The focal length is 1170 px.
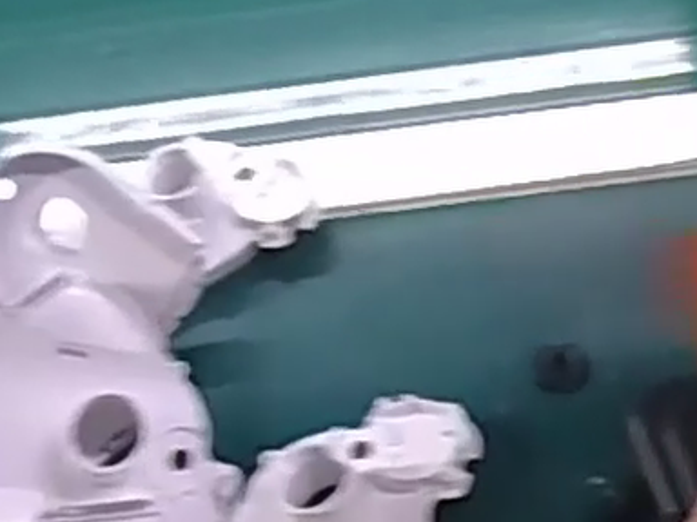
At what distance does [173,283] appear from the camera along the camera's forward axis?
463 millimetres

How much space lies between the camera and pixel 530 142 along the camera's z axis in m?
0.494

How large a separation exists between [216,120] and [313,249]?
3.00 inches

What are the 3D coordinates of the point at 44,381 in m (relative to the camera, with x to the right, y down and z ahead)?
(-0.102, 0.040, 0.425)

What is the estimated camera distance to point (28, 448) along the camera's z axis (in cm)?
41.2

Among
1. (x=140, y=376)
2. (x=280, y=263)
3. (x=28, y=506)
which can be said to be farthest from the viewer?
(x=280, y=263)

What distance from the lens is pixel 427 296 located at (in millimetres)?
473

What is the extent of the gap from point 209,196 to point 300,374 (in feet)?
0.253

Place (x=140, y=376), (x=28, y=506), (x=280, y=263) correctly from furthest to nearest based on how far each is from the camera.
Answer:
(x=280, y=263) > (x=140, y=376) > (x=28, y=506)

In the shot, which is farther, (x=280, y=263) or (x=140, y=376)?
(x=280, y=263)

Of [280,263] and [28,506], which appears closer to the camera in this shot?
[28,506]

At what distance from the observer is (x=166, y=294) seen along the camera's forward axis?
462mm

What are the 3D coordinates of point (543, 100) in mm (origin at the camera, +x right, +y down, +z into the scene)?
(87, -71, 509)

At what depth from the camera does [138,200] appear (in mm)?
451

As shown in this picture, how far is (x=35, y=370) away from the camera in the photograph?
1.395 ft

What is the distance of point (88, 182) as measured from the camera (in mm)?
449

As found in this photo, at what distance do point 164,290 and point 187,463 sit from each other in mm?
74

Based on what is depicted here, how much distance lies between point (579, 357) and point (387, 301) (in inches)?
3.50

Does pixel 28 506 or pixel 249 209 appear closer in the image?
pixel 28 506

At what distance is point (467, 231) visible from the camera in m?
0.488

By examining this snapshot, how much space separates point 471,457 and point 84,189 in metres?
0.175

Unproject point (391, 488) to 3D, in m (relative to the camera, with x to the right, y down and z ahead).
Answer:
(0.015, 0.074, 0.393)

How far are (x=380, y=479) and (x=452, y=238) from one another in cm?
12.8
